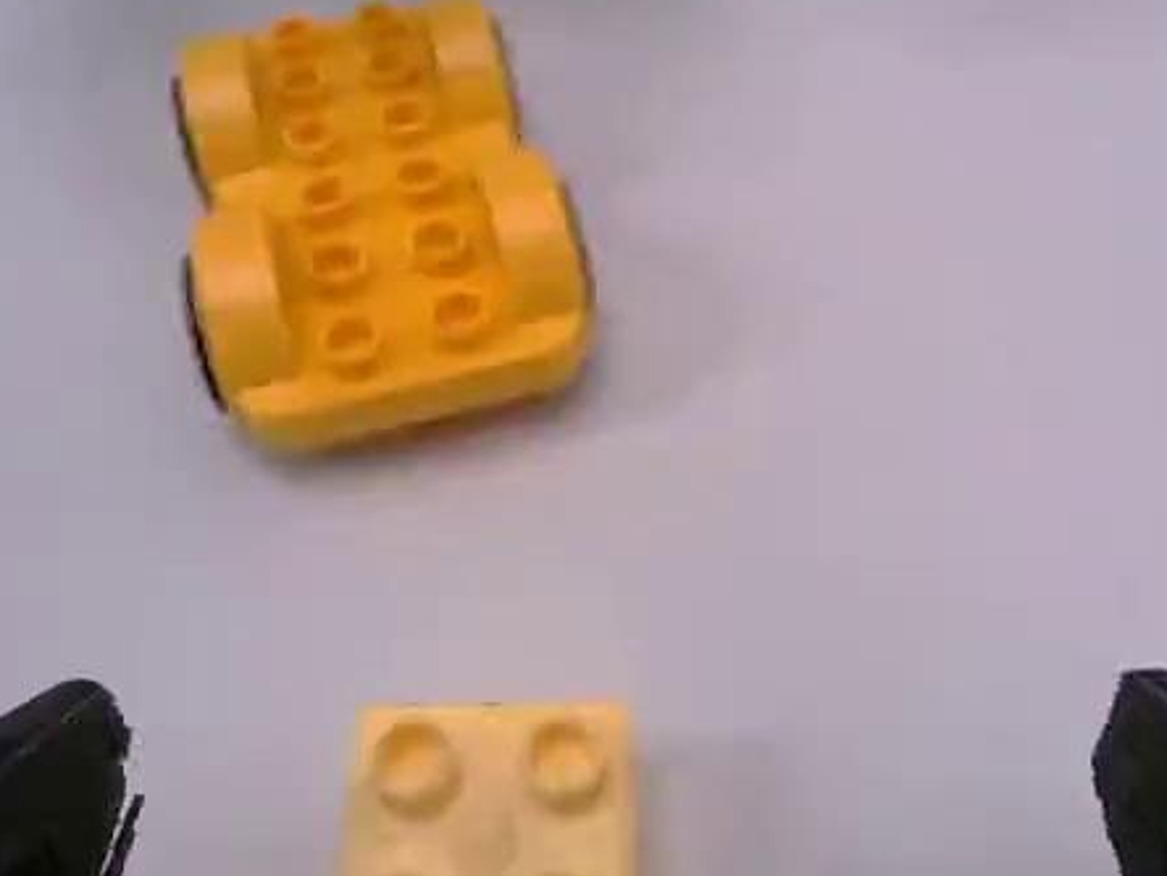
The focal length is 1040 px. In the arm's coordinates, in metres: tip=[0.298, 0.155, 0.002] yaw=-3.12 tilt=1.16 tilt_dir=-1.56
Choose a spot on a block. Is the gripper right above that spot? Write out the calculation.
Block: pixel (487, 811)
Spot straight below the gripper: (618, 811)
Gap right in the picture ≈ -0.014 m
Gap up in the picture ≈ -0.001 m
Picture right, in the arm's axes = (cos(yaw), sin(yaw)) = (cos(-3.12), sin(-3.12)) = (-1.000, -0.022)
Picture up, in the arm's axes = (-sin(yaw), cos(yaw)) = (0.022, -1.000)
Move = gap right * picture right + gap up * picture up = -0.014 * (-1.000, -0.022) + (-0.001) * (0.022, -1.000) = (0.014, 0.001) m
Target = tip + move = (0.298, 0.155) + (0.014, 0.001) = (0.312, 0.156) m
Distance to move = sqrt(0.014^2 + 0.001^2) = 0.014 m
Lined up (within 0.02 m)? 0.014 < 0.02, so yes
